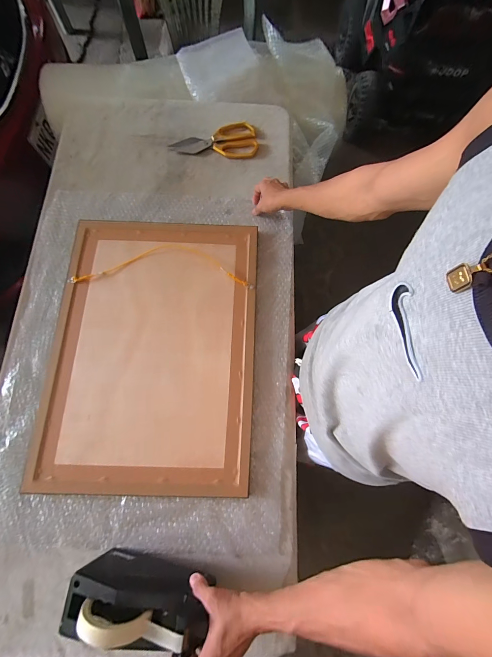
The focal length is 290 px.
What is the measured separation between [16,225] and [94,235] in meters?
0.65

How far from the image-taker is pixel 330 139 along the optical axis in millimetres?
891

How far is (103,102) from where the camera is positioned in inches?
31.51

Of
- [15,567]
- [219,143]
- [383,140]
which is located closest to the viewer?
[15,567]

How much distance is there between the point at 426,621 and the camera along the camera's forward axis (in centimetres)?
24.6

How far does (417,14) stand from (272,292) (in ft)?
4.82

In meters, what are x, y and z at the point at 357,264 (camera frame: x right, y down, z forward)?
(0.575, -0.331, 1.431)

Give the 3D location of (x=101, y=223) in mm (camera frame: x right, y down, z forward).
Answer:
(-334, -246, 683)

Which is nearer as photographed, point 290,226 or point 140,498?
point 140,498

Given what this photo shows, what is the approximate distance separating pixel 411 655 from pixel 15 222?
1.45 metres

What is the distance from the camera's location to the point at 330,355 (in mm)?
344

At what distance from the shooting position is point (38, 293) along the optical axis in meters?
0.65

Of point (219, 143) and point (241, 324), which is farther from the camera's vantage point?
point (219, 143)

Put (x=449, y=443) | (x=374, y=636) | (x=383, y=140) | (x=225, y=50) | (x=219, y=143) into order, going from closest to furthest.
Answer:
(x=449, y=443), (x=374, y=636), (x=219, y=143), (x=225, y=50), (x=383, y=140)

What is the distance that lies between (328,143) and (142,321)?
801 mm

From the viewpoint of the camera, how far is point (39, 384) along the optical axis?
610 mm

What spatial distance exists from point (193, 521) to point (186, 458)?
111 mm

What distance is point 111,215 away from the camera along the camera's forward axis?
0.71m

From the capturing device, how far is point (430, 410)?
0.19 m

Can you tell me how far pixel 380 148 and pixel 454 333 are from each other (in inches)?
78.46

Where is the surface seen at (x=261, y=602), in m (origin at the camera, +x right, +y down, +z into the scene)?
(0.022, 0.363, 0.389)

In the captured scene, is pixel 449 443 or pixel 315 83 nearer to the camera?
pixel 449 443

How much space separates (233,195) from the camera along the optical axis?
711 mm
